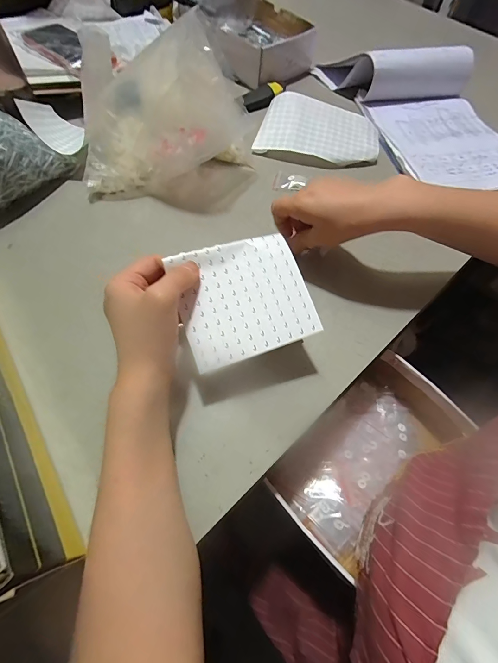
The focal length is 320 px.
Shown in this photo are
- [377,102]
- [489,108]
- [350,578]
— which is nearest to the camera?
[350,578]

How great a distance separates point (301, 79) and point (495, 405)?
103.1 cm

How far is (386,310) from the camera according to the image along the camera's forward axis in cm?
38.8

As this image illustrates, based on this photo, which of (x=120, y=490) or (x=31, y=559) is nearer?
(x=31, y=559)

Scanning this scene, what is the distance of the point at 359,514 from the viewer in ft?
1.230

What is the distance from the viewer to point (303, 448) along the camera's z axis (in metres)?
0.408

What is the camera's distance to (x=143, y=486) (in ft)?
0.765

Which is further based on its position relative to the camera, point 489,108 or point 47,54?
point 489,108

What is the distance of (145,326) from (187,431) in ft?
0.385

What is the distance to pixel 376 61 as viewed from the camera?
1.794 feet

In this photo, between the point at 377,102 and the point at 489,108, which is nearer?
the point at 377,102

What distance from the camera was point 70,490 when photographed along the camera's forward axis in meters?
0.271

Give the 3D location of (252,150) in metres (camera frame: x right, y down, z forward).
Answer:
(0.005, -0.292, 0.513)

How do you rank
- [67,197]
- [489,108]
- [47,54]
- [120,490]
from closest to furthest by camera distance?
[120,490] → [67,197] → [47,54] → [489,108]

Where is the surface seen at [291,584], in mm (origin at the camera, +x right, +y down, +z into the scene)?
(55, 326, 408)

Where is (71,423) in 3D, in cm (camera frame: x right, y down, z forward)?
(-16.9, 8.8, 30.2)

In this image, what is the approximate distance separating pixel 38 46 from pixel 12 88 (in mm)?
161

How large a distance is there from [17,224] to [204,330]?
1.042ft

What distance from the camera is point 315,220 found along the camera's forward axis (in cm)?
34.7

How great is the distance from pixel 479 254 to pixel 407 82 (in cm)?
42.5

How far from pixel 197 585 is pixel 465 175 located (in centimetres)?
64.1

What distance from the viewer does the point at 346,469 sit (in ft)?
1.296

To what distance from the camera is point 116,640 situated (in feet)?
0.625
